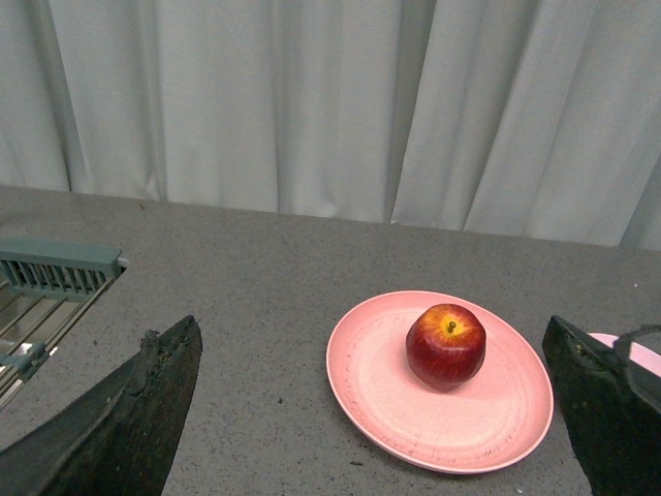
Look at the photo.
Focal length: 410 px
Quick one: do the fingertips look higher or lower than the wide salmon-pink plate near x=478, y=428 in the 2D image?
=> higher
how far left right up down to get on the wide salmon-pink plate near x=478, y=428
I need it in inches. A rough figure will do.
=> right 5 / down 11
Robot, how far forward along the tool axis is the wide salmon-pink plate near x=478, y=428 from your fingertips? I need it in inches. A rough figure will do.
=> 7
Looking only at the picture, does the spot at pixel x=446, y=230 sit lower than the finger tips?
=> no
